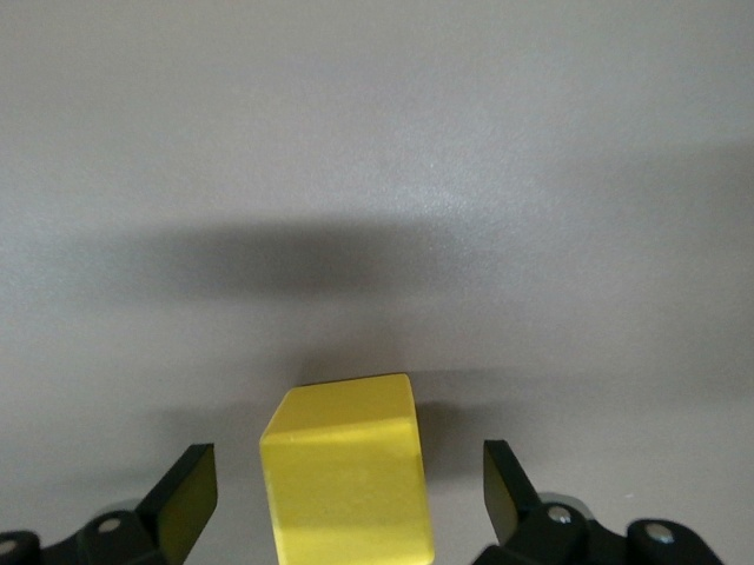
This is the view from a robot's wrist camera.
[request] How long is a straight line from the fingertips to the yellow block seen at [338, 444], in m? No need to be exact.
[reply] ~0.03 m
